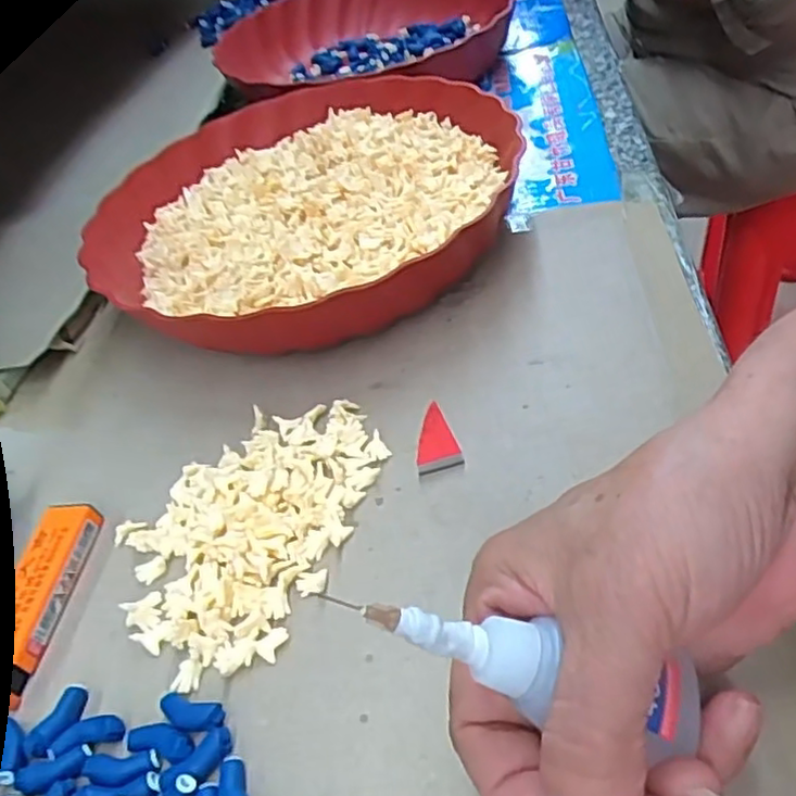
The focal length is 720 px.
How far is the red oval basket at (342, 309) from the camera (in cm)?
41.8
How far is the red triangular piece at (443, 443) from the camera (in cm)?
30.3
